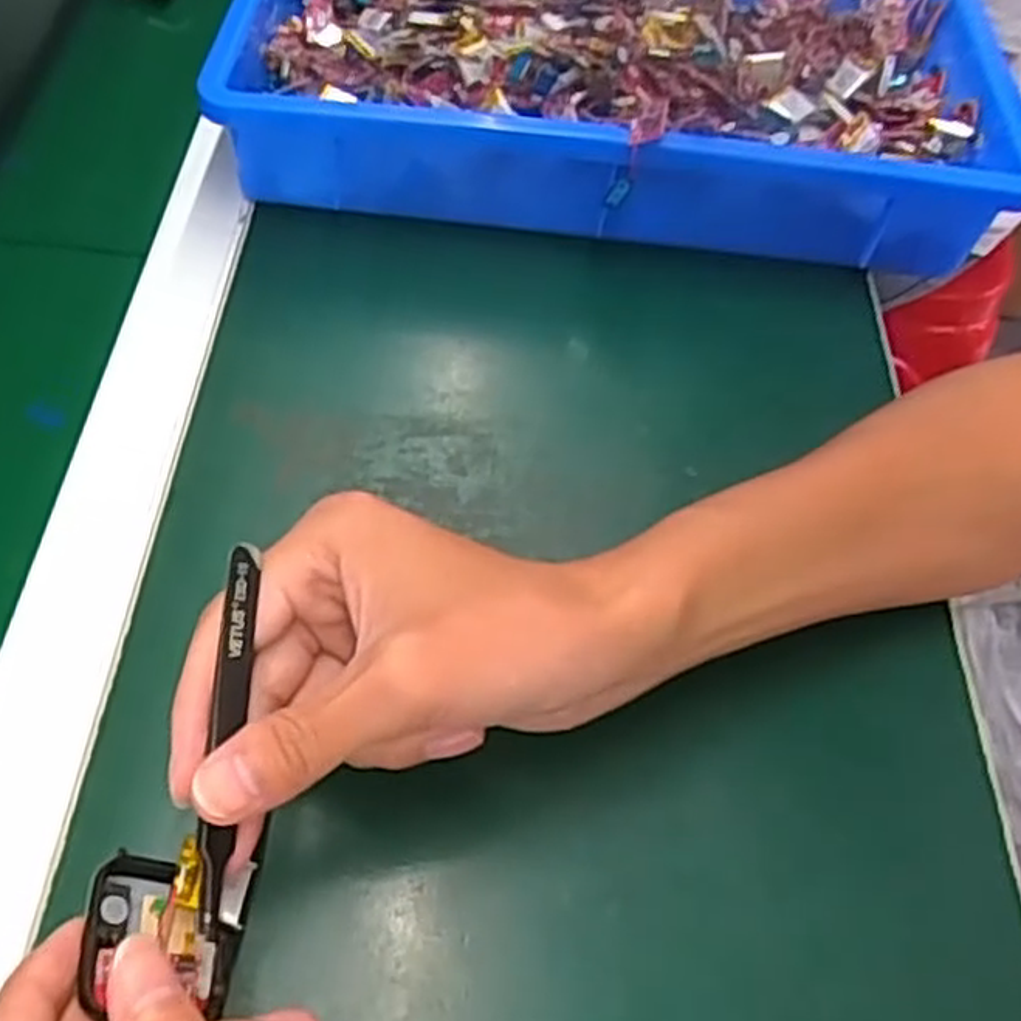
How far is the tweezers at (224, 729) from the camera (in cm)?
28.2
